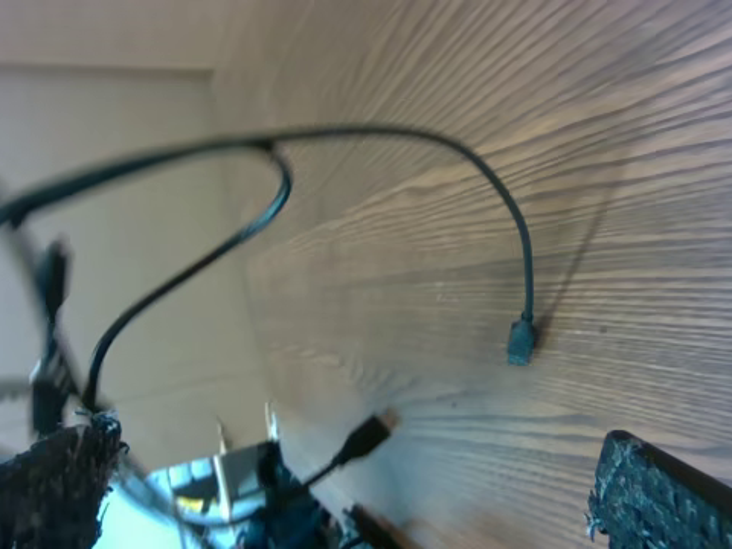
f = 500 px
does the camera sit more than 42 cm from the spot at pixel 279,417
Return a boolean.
True

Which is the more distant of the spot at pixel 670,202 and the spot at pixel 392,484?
The spot at pixel 392,484

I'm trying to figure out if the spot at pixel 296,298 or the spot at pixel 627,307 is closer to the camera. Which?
The spot at pixel 627,307

